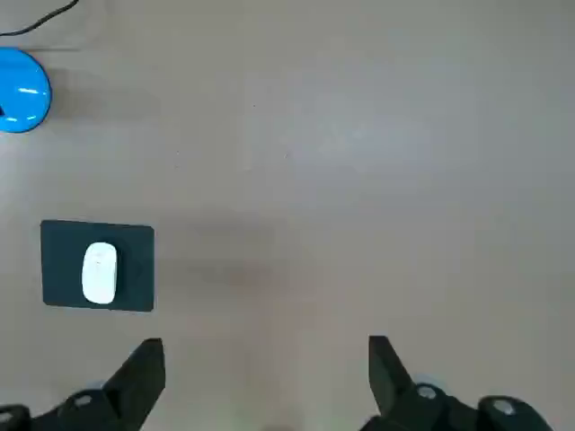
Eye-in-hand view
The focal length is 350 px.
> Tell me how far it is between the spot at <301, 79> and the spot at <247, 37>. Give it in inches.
About 4.5 inches.
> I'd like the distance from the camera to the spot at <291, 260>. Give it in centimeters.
That's 62.8 centimeters.
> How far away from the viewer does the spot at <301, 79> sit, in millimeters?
About 588 millimeters from the camera.
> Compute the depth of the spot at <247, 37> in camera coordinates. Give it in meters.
Around 0.580 meters.
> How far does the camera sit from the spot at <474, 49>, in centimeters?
Maybe 57.6 centimeters.
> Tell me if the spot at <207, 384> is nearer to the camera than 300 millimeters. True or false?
false
